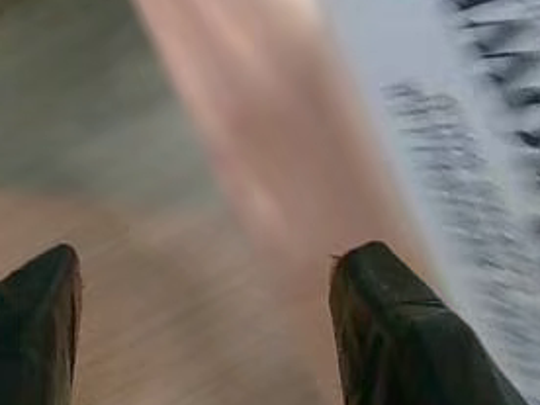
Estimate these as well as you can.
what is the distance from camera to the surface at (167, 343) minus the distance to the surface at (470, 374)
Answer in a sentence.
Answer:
The depth offset of the surface at (167, 343) relative to the surface at (470, 374) is 0.538 m.
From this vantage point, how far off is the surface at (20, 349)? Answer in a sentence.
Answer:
The surface at (20, 349) lies at roughly 0.074 m from the camera.
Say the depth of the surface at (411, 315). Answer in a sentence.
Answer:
Measured from the camera, the surface at (411, 315) is 0.086 m away.
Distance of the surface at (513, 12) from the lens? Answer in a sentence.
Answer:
Relative to the camera, the surface at (513, 12) sits at a depth of 0.142 m.
